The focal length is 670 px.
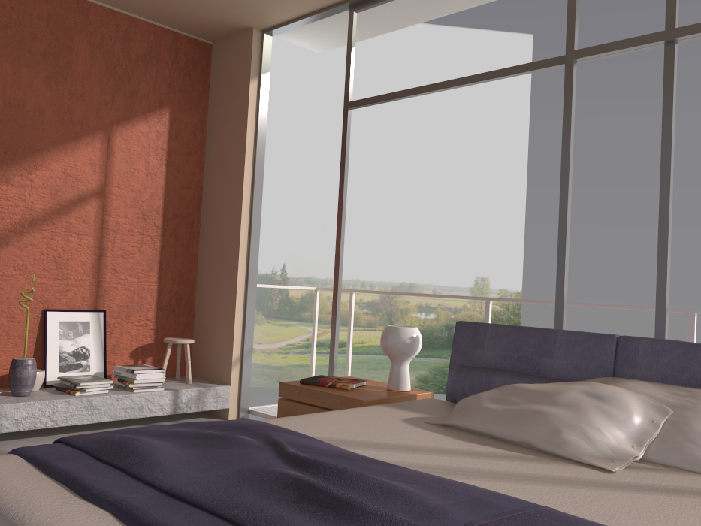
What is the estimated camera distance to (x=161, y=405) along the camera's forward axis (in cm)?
483

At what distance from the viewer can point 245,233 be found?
17.6 feet

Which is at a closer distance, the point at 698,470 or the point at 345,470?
the point at 345,470

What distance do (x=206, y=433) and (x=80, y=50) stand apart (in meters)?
3.86

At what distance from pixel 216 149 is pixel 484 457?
4.11m

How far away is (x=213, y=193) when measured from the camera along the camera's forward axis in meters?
5.62

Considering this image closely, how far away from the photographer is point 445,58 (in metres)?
23.0

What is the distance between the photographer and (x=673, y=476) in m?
2.07

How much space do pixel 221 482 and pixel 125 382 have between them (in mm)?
3416

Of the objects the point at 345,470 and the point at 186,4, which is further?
the point at 186,4

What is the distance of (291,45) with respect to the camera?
73.7ft

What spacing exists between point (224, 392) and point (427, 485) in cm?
370

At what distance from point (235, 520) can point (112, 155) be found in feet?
14.0

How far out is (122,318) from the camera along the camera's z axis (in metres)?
5.22

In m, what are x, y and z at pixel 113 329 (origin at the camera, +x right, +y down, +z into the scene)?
(-1.84, 0.52, 5.17)

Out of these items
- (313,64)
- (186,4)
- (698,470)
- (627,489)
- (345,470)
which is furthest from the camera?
(313,64)

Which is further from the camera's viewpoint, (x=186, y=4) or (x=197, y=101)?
(x=197, y=101)

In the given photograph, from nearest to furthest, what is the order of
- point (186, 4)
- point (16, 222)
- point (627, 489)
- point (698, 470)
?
1. point (627, 489)
2. point (698, 470)
3. point (16, 222)
4. point (186, 4)

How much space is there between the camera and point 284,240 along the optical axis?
22.2 m

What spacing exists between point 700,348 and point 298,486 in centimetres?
185

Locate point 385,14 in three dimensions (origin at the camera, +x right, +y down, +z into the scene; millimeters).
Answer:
(266, -1868, 4995)

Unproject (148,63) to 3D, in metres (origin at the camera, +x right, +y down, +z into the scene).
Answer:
(-1.63, -1.61, 5.35)

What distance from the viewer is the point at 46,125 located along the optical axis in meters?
4.78
